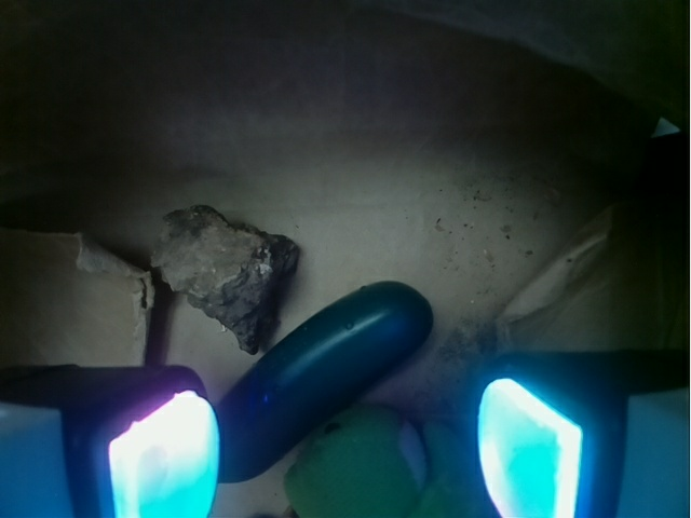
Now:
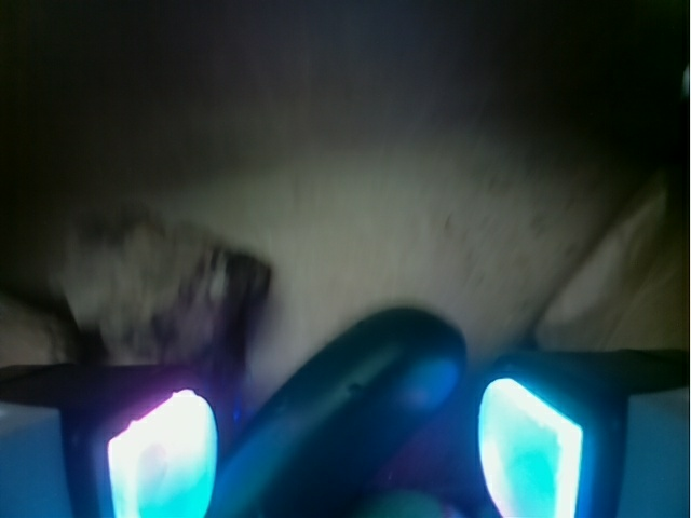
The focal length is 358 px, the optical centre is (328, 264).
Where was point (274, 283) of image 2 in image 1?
[301, 257]
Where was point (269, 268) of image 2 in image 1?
[299, 247]
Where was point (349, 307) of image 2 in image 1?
[355, 280]
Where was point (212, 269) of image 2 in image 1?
[261, 250]
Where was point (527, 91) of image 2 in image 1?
[514, 124]
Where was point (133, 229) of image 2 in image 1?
[206, 219]
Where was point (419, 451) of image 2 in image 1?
[396, 387]
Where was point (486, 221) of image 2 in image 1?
[467, 224]
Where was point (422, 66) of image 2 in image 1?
[430, 100]
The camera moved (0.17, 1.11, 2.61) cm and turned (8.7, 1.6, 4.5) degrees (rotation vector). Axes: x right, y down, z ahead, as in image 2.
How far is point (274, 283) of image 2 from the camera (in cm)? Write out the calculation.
Same point in image 1: (301, 257)
Lens distortion: small
Without the rotation = (301, 257) rotated by (-8.7, -1.6, -4.5) degrees = (292, 314)
Disparity in y = 314 − 283 = 31 px
Pixels from centre = 314 − 264 = 50 px
Depth = (focal length × move down − pixels from centre × move ahead) ÷ disparity = (358 × 1.11 − 50 × 2.61) ÷ 31 = (397.38 − 130.5) ÷ 31 = 266.88 ÷ 31 = 8.6 cm
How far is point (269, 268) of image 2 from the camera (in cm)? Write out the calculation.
Same point in image 1: (299, 247)
Lens distortion: small
Without the rotation = (299, 247) rotated by (-8.7, -1.6, -4.5) degrees = (290, 304)
Disparity in y = 304 − 268 = 36 px
Pixels from centre = 304 − 264 = 40 px
Depth = (focal length × move down − pixels from centre × move ahead) ÷ disparity = (358 × 1.11 − 40 × 2.61) ÷ 36 = (397.38 − 104.4) ÷ 36 = 292.98 ÷ 36 = 8.1 cm
